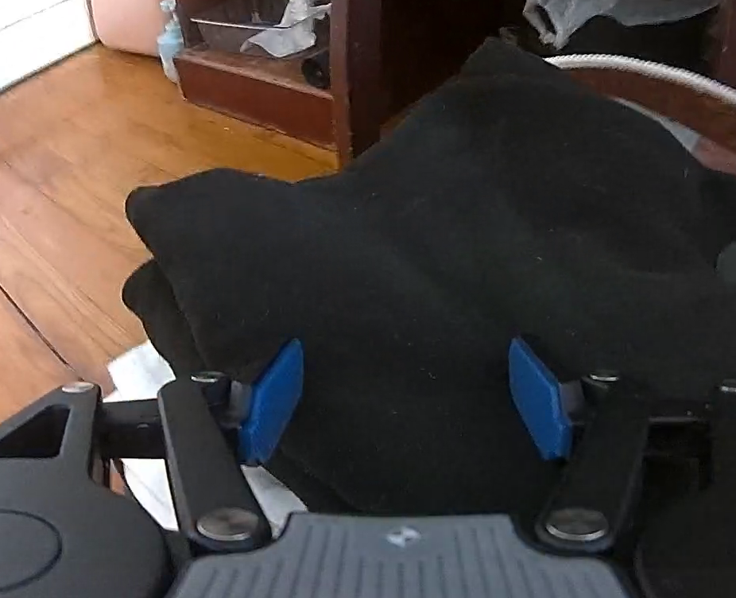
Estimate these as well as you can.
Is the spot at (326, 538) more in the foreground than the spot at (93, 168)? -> yes
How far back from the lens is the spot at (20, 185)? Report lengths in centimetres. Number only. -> 79.1
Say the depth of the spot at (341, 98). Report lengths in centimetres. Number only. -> 56.7
